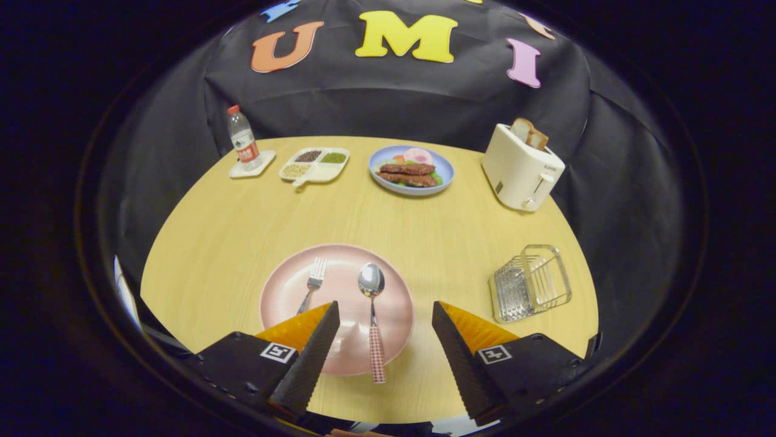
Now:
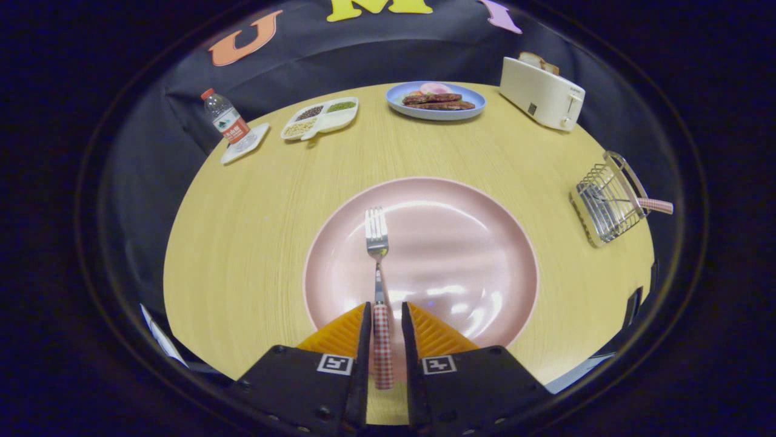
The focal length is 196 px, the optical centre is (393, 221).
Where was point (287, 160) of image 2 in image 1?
[278, 196]
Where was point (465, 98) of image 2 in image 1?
[437, 171]
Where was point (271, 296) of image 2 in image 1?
[240, 295]
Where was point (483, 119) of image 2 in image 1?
[445, 195]
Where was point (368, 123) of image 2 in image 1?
[346, 183]
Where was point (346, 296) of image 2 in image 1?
[286, 308]
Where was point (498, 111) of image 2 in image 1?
[466, 186]
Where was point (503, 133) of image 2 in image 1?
[455, 212]
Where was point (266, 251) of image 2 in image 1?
[245, 264]
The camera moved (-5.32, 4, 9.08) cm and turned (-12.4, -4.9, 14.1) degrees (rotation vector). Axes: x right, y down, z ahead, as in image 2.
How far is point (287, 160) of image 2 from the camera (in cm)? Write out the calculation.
Same point in image 1: (278, 196)
Lens distortion: too large to triangulate
Estimated depth ≈ 27.9 cm
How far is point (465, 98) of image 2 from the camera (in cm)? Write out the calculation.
Same point in image 1: (437, 171)
Lens distortion: too large to triangulate
Estimated depth ≈ 32.8 cm
